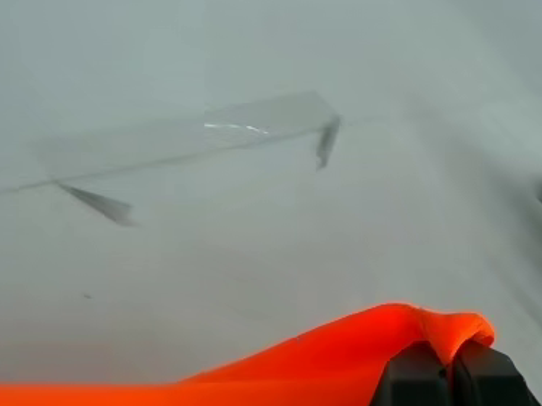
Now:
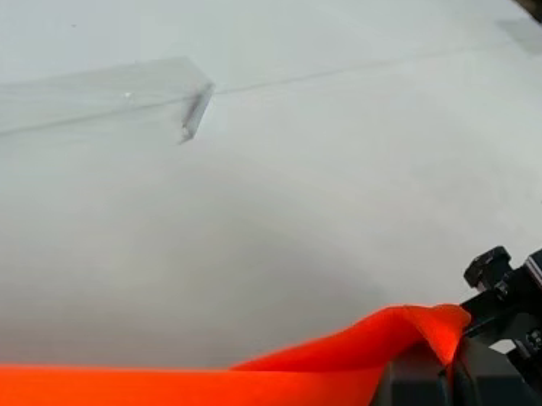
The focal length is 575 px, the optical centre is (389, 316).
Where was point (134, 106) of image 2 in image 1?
[277, 136]
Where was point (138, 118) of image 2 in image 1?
[281, 146]
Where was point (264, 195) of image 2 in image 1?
[386, 220]
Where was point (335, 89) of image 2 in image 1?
[438, 124]
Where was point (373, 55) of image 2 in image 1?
[468, 93]
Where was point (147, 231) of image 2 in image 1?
[295, 248]
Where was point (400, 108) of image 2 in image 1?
[494, 143]
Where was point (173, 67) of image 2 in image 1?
[306, 101]
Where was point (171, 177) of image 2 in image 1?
[311, 201]
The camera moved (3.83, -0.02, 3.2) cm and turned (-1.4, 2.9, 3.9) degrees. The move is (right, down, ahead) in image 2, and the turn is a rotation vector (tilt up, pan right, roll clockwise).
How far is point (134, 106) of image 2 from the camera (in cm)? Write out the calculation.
Match in image 1: (277, 136)
Lens distortion: small
Corrected for the turn = (277, 136) rotated by (1.4, -2.9, -3.9) degrees = (233, 127)
Parallax in x = 233 − 134 = 99 px
Pixels from centre = 233 − 389 = -156 px
Depth = (focal length × move right − pixels from centre × move ahead) ÷ parallax = (575 × 3.83 − (-156) × 3.2) ÷ 99 = (2202.25 − (-499.2)) ÷ 99 = 2701.45 ÷ 99 = 27.3 cm
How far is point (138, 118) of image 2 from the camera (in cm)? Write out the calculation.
Match in image 1: (281, 146)
Lens distortion: small
Corrected for the turn = (281, 146) rotated by (1.4, -2.9, -3.9) degrees = (238, 137)
Parallax in x = 238 − 138 = 100 px
Pixels from centre = 238 − 389 = -151 px
Depth = (focal length × move right − pixels from centre × move ahead) ÷ parallax = (575 × 3.83 − (-151) × 3.2) ÷ 100 = (2202.25 − (-483.2)) ÷ 100 = 2685.45 ÷ 100 = 26.9 cm
